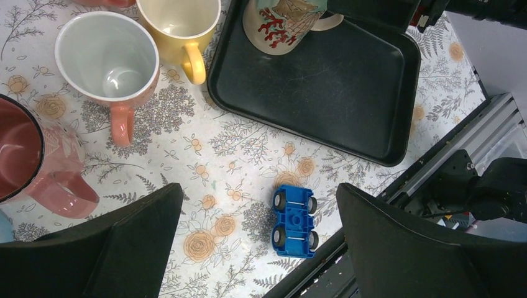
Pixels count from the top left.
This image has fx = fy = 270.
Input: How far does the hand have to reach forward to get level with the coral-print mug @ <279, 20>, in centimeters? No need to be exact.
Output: 25 centimeters in the pointing direction.
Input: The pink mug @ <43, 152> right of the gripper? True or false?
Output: False.
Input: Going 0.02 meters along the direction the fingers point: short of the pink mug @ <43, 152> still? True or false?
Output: True.
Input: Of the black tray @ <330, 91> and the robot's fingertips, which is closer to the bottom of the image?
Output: The robot's fingertips are closer to the bottom edge than the black tray @ <330, 91>.
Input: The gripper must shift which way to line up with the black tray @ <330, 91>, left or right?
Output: Right, that's it.
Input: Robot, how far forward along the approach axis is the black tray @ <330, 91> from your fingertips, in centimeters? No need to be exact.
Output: Approximately 27 centimeters.
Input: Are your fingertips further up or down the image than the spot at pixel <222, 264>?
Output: The fingertips are further up in the image.
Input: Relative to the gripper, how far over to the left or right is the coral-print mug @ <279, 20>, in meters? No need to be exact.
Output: 0.02 meters right, approximately.
